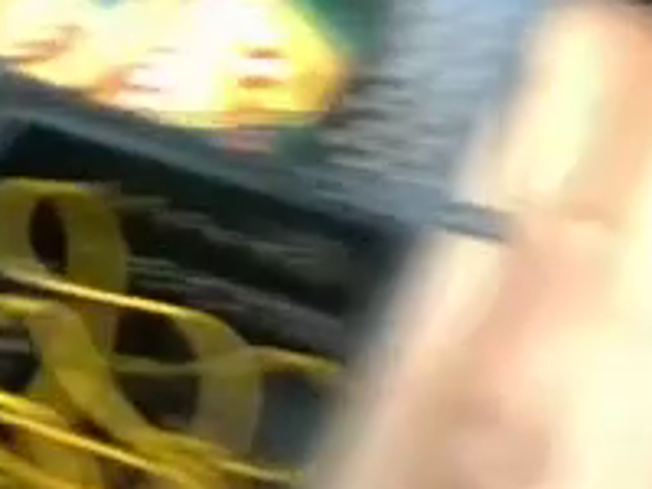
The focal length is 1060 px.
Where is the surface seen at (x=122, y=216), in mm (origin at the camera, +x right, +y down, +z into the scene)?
(-50, -6, 269)

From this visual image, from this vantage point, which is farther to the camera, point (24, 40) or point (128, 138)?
point (24, 40)

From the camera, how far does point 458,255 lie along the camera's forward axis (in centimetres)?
46.5

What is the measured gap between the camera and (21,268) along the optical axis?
0.26 metres

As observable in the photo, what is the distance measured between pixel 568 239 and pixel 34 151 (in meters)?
0.27

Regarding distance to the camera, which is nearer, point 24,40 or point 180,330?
point 180,330

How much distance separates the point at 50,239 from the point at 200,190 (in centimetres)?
4.1

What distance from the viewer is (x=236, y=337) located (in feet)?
0.88

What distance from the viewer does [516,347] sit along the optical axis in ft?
1.43

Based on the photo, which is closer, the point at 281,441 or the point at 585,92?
the point at 281,441

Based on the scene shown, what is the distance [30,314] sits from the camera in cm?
25.2

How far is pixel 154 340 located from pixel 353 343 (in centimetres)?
5.9

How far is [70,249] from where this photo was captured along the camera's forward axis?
26.3 centimetres

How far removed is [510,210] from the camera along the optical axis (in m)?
0.48

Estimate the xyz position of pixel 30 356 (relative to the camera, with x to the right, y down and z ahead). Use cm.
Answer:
(-6.9, 2.7, 25.2)

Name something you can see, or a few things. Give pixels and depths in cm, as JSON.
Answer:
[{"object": "yellow-and-green crayon box", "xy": [151, 37], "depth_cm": 30.7}]

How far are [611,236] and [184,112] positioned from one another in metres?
0.24

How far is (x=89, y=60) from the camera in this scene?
11.92 inches
